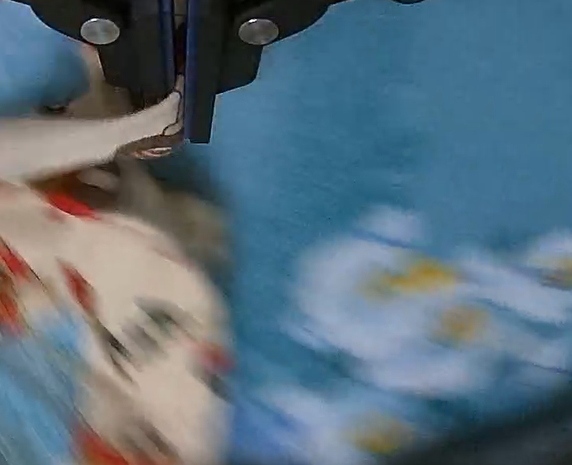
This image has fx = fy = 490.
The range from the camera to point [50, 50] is 7.3 inches.
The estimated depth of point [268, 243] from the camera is 8.6 inches.
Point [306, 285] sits 8.9 inches from the camera.
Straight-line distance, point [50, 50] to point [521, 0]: 8.1 inches.
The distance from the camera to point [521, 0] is 7.2 inches.
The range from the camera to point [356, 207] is 8.4 inches.
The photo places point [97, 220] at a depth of 7.4 inches.
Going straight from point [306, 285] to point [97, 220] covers 3.8 inches.
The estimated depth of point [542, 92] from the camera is 7.7 inches.
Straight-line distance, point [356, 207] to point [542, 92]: 4.0 inches.
